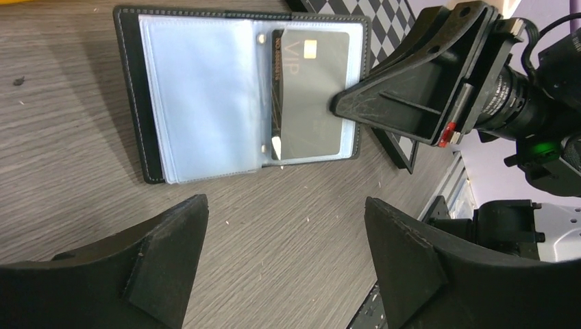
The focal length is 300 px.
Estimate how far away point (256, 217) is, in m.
0.26
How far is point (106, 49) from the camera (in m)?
0.19
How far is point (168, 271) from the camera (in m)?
0.10
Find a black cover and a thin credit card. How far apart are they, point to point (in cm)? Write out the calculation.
Black cover: at (126, 13), depth ≈ 15.1 cm
Thin credit card: at (309, 51), depth ≈ 18.5 cm
Offset across the image ≈ 9.6 cm
Depth offset = 18.5 - 15.1 = 3.4 cm
Total distance = sqrt(offset across the image^2 + depth offset^2) = sqrt(9.6^2 + 3.4^2) = 10.2 cm
